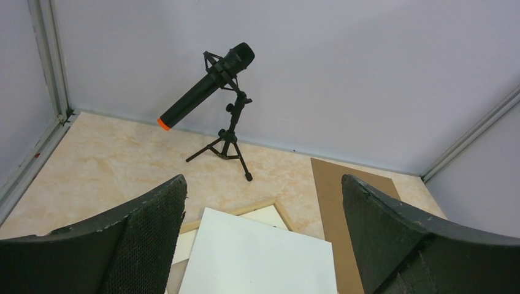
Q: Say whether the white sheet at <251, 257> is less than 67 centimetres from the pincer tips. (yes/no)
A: Yes
